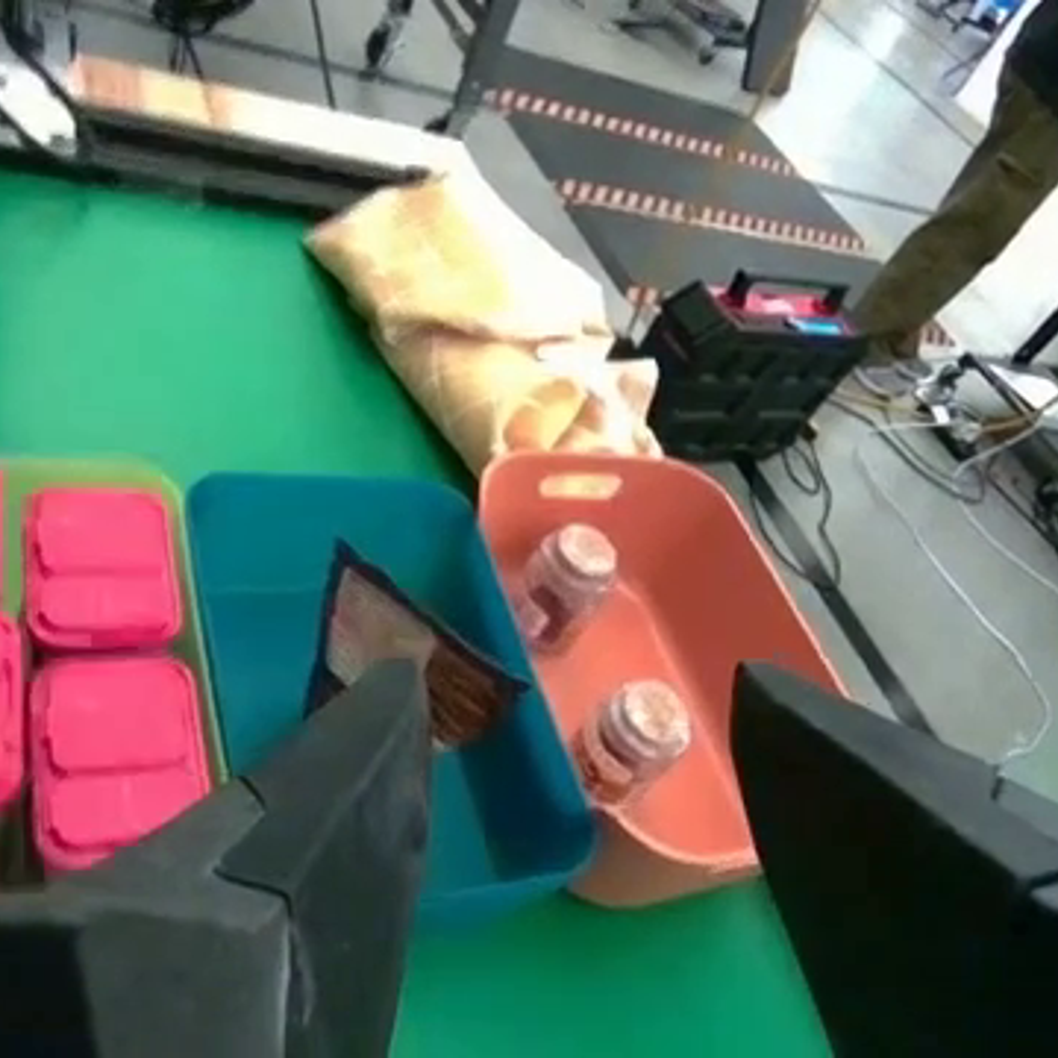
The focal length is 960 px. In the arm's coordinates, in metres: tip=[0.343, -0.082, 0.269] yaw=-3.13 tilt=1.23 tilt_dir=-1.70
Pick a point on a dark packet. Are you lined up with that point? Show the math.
Dark packet: pixel (377, 627)
Where the gripper would land if lowered straight down: below the image
Offset right in the image ~ 0.009 m
Offset up in the image ~ 0.162 m
Image right, in the arm's axes = (cos(yaw), sin(yaw)) = (cos(-3.13), sin(-3.13)) = (-1.000, -0.012)
Image up, in the arm's axes = (-sin(yaw), cos(yaw)) = (0.012, -1.000)
Move = offset right * image right + offset up * image up = 0.009 * (-1.000, -0.012) + 0.162 * (0.012, -1.000) = (-0.007, -0.162) m
Target = tip + move = (0.343, -0.082) + (-0.007, -0.162) = (0.336, -0.244) m
Length of the move = sqrt((-0.007)**2 + (-0.162)**2) = 0.162 m
Lined up (within 0.02 m)? 0.162 >= 0.02, so no
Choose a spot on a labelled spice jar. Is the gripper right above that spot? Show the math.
Labelled spice jar: pixel (571, 562)
Where the gripper would land if lowered straight down: below the image
Offset right in the image ~ 0.100 m
Offset up in the image ~ 0.253 m
Image right, in the arm's axes = (cos(yaw), sin(yaw)) = (cos(-3.13), sin(-3.13)) = (-1.000, -0.012)
Image up, in the arm's axes = (-sin(yaw), cos(yaw)) = (0.012, -1.000)
Move = offset right * image right + offset up * image up = 0.100 * (-1.000, -0.012) + 0.253 * (0.012, -1.000) = (-0.097, -0.254) m
Target = tip + move = (0.343, -0.082) + (-0.097, -0.254) = (0.246, -0.336) m
Length of the move = sqrt((-0.097)**2 + (-0.254)**2) = 0.272 m
Lined up (within 0.02 m)? 0.272 >= 0.02, so no
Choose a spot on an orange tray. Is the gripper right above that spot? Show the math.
Orange tray: pixel (697, 615)
Where the gripper would land if lowered straight down: below the image
Offset right in the image ~ 0.186 m
Offset up in the image ~ 0.276 m
Image right, in the arm's axes = (cos(yaw), sin(yaw)) = (cos(-3.13), sin(-3.13)) = (-1.000, -0.012)
Image up, in the arm's axes = (-sin(yaw), cos(yaw)) = (0.012, -1.000)
Move = offset right * image right + offset up * image up = 0.186 * (-1.000, -0.012) + 0.276 * (0.012, -1.000) = (-0.183, -0.278) m
Target = tip + move = (0.343, -0.082) + (-0.183, -0.278) = (0.160, -0.360) m
Length of the move = sqrt((-0.183)**2 + (-0.278)**2) = 0.333 m
Lined up (within 0.02 m)? 0.333 >= 0.02, so no
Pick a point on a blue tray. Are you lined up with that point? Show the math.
Blue tray: pixel (512, 827)
Where the gripper would land if lowered straight down: below the image
Offset right in the image ~ 0.090 m
Offset up in the image ~ 0.141 m
Image right, in the arm's axes = (cos(yaw), sin(yaw)) = (cos(-3.13), sin(-3.13)) = (-1.000, -0.012)
Image up, in the arm's axes = (-sin(yaw), cos(yaw)) = (0.012, -1.000)
Move = offset right * image right + offset up * image up = 0.090 * (-1.000, -0.012) + 0.141 * (0.012, -1.000) = (-0.088, -0.142) m
Target = tip + move = (0.343, -0.082) + (-0.088, -0.142) = (0.255, -0.224) m
Length of the move = sqrt((-0.088)**2 + (-0.142)**2) = 0.167 m
Lined up (within 0.02 m)? 0.167 >= 0.02, so no
